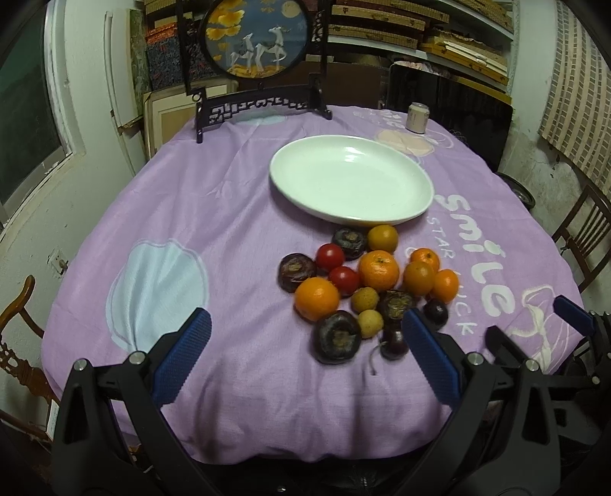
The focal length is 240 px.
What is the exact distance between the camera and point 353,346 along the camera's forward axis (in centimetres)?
17.3

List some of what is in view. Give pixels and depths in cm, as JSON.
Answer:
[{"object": "purple tablecloth", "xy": [191, 214], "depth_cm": 30.2}, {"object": "white plate", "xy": [351, 179], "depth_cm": 36.6}]

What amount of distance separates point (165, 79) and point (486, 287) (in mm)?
1795

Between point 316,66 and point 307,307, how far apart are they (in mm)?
1313

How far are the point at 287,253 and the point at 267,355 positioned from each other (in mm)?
118

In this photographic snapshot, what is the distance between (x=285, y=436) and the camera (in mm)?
128

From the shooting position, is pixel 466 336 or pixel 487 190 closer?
pixel 466 336

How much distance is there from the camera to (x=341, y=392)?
0.508 feet

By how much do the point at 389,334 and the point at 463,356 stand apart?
0.385ft

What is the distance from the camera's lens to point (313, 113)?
2.139 ft

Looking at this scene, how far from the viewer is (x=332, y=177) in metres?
0.367

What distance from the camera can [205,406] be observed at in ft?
0.458

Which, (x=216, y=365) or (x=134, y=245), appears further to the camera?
(x=134, y=245)

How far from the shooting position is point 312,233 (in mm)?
288

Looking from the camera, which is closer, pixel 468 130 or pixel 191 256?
pixel 191 256

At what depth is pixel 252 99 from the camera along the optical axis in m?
0.551

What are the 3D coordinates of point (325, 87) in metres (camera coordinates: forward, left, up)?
(1.099, -0.114, 0.865)

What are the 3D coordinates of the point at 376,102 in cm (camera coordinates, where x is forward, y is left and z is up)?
(114.9, -41.6, 81.7)
